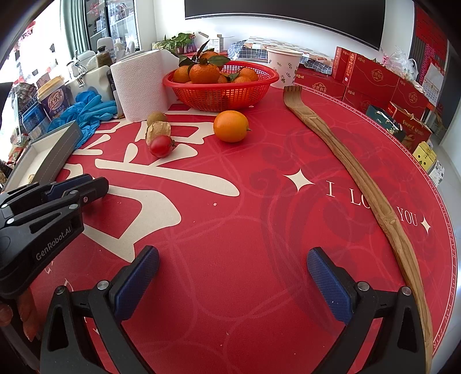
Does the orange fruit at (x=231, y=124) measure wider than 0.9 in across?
Yep.
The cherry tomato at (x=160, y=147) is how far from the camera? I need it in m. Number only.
0.158
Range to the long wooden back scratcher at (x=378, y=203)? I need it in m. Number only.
0.128
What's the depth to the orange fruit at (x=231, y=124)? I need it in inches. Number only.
6.3
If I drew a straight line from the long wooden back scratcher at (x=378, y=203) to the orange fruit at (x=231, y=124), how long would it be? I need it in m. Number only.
0.164
